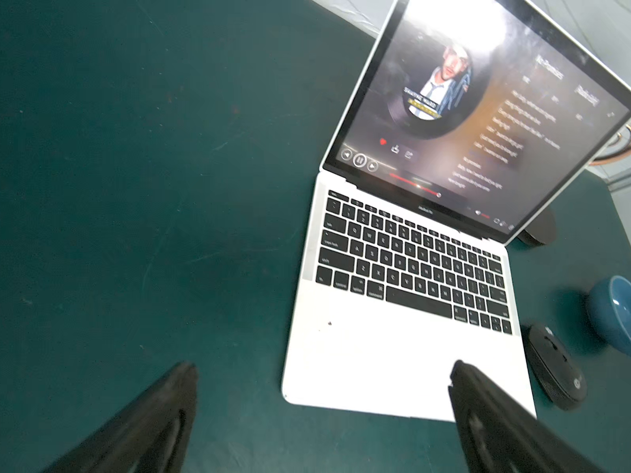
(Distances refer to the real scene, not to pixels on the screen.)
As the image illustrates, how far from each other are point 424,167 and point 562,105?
0.426ft

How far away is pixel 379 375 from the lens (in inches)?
9.68

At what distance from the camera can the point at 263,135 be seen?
0.934 feet

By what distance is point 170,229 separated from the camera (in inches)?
8.79

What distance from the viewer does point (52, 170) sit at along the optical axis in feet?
0.676

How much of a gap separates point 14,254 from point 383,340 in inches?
11.38

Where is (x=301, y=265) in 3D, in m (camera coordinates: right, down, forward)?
(-0.014, 0.025, 0.255)

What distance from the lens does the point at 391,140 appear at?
27.0 cm

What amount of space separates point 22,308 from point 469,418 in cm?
25.5

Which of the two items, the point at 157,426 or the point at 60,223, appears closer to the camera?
the point at 157,426

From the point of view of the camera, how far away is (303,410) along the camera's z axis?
216mm

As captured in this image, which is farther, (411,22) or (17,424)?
(411,22)

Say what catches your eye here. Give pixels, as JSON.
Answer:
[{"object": "blue bowl", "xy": [624, 317]}]

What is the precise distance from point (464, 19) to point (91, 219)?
1.084 ft

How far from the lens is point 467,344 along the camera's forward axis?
29.3cm

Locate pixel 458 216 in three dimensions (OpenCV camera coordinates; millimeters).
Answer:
(173, -23, 315)

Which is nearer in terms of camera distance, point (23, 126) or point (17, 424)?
point (17, 424)

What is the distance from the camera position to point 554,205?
1.575 ft
